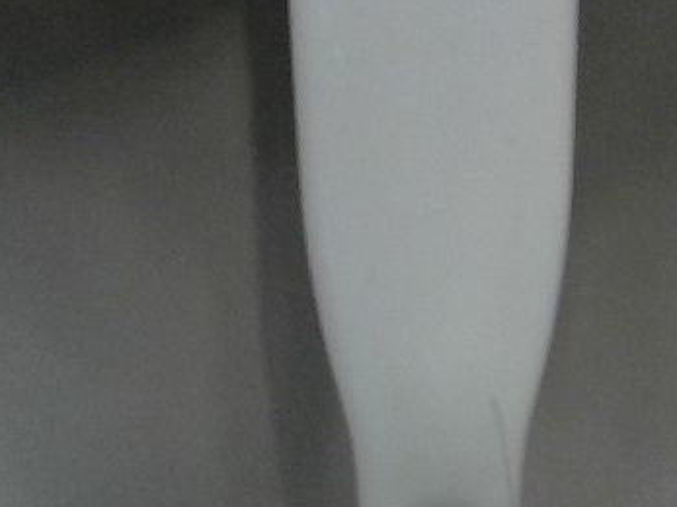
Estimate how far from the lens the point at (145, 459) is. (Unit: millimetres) Maybe 227 mm.
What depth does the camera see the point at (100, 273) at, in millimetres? It's about 216 mm away.
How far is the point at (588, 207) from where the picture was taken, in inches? About 7.3 in from the camera.
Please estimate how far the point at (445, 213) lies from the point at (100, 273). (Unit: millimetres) Roughly 126 mm in a straight line.
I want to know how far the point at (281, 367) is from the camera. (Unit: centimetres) Maybe 21.2 cm.
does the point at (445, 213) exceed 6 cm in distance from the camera Yes.
